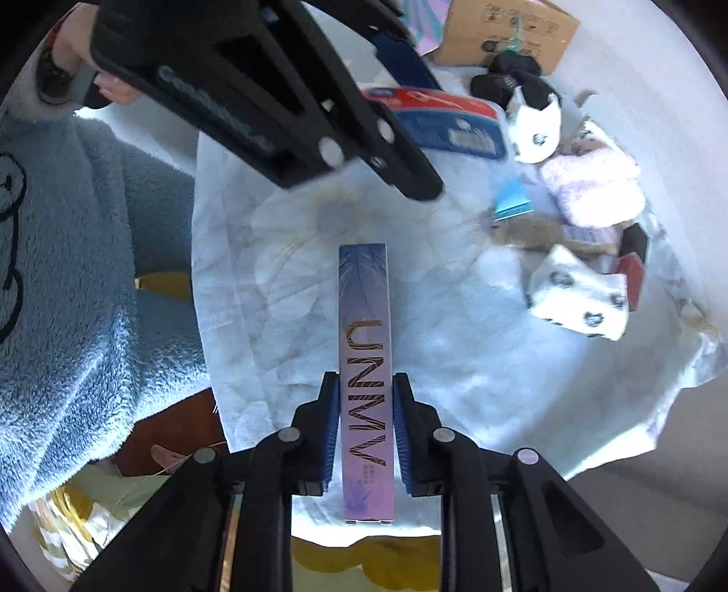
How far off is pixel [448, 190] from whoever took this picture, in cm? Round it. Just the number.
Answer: 14
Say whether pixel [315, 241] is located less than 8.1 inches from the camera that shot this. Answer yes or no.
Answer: yes
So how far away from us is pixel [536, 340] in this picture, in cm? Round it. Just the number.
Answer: 13
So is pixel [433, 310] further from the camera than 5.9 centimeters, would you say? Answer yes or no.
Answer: yes
